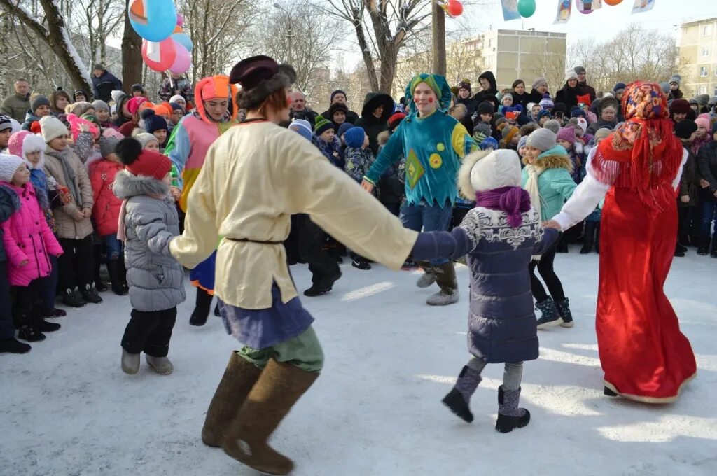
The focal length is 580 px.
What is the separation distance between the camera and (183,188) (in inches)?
175

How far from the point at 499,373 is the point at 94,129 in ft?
15.7

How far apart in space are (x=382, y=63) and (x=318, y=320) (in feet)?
45.3

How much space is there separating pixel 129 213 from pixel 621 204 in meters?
3.11

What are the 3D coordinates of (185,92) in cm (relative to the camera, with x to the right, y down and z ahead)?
(-336, -284, 1136)

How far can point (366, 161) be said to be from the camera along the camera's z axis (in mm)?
7133

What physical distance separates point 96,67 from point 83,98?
1.35 metres

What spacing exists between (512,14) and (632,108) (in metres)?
7.00

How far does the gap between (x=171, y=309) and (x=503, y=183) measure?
2384 mm

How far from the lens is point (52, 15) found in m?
11.4

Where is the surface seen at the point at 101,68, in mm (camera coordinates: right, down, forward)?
(-5090, -3368, 11570)

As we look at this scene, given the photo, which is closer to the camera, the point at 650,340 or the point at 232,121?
the point at 650,340

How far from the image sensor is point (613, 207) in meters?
3.59

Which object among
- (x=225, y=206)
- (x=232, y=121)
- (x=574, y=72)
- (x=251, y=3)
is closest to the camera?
(x=225, y=206)

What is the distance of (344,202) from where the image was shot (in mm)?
2408

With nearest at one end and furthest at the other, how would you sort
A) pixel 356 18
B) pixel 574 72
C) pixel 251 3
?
pixel 574 72, pixel 356 18, pixel 251 3

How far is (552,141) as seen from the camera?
4.69 m

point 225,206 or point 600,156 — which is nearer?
point 225,206

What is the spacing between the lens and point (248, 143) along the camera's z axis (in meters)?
2.48

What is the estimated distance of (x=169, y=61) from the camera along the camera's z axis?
8.48m

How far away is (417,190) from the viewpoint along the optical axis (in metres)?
5.44

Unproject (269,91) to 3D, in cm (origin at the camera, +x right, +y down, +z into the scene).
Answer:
(-39, -65, 257)

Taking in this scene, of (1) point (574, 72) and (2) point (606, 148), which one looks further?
(1) point (574, 72)
